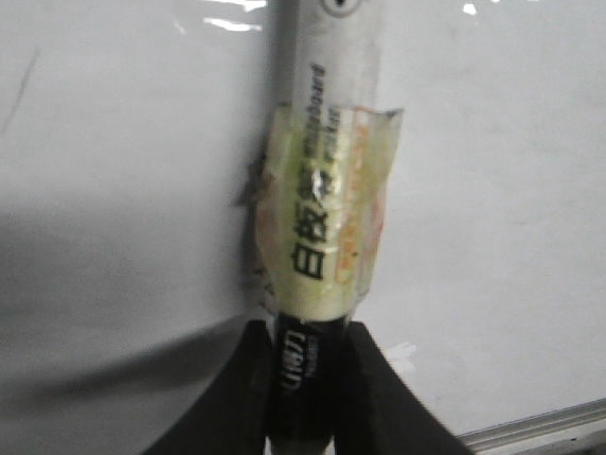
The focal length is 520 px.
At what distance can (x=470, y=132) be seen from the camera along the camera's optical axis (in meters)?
0.126

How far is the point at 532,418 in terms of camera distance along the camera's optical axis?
7.61 inches

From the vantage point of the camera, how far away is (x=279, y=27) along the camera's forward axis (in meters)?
0.102

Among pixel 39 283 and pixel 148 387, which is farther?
pixel 148 387

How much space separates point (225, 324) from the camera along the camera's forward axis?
132 millimetres

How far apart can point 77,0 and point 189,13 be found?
19 mm

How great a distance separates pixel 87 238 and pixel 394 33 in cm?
7.7

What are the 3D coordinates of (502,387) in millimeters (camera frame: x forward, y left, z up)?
(184, -69, -55)

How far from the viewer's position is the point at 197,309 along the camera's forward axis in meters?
0.127

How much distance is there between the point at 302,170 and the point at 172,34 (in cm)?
3.8

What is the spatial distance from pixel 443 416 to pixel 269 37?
139 mm

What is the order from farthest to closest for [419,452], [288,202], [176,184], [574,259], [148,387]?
[574,259]
[148,387]
[176,184]
[288,202]
[419,452]

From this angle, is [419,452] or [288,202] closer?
[419,452]

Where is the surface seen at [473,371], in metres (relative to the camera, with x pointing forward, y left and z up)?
(0.175, -0.056, -0.048)

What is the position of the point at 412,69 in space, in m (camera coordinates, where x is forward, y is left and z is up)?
(0.113, -0.024, 0.034)

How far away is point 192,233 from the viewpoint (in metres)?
0.118

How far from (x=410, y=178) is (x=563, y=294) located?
77mm

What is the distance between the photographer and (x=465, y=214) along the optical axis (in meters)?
0.140

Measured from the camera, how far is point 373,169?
92 mm

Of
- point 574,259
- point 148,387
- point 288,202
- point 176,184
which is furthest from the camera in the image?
point 574,259

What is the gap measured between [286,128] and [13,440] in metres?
0.104

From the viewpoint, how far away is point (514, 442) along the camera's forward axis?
0.621 ft

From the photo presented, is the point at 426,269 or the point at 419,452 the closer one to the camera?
the point at 419,452
